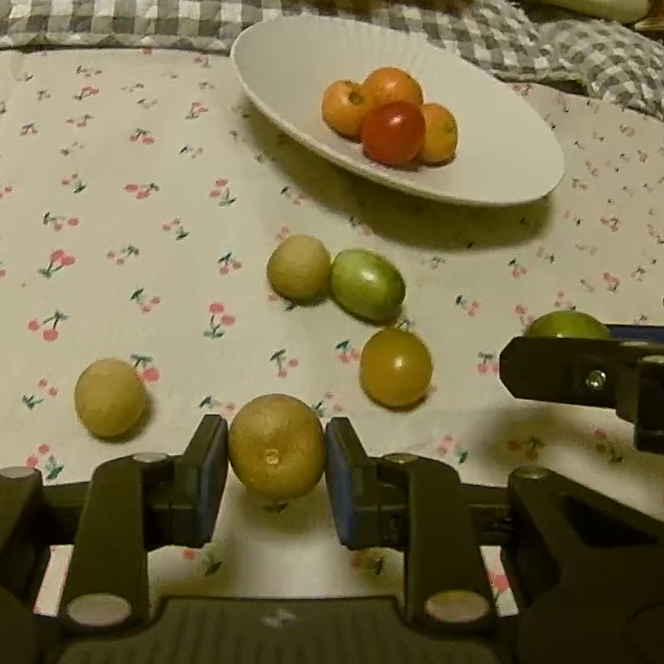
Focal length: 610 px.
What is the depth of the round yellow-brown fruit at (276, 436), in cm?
14.8
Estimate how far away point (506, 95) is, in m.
0.392
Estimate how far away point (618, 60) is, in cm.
53.9
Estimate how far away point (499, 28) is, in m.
0.495
